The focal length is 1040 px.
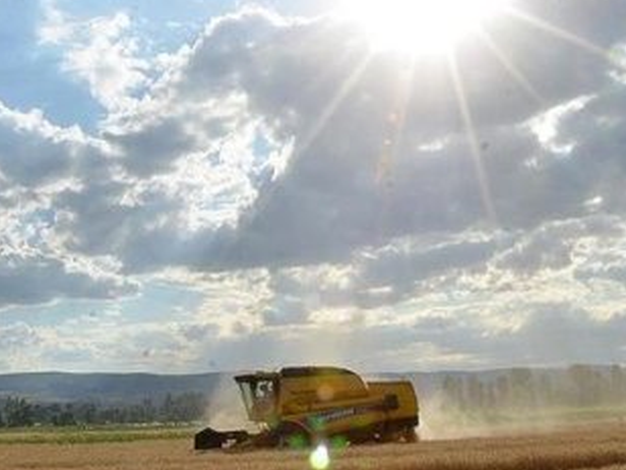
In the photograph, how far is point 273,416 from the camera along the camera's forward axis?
3423 centimetres

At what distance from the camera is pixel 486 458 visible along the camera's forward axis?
20.4 metres

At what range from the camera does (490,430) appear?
49.6 m

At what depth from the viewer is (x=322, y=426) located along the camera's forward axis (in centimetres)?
3388

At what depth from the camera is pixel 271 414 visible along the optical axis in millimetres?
34331

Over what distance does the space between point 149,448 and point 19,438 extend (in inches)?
1396

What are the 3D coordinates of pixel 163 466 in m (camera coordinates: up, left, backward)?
(-5.03, 3.22, -22.78)

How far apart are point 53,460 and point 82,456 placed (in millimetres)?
2297

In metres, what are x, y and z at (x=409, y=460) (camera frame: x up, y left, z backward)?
(-4.48, -1.92, -20.55)

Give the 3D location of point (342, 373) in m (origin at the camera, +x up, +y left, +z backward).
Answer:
(-4.81, -1.04, -36.10)

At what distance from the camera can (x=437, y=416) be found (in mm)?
60443

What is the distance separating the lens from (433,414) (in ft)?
203

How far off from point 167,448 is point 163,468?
16.1 meters

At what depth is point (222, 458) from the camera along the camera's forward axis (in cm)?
2554

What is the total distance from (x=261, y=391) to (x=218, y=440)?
2152 mm

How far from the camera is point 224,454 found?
94.7 feet
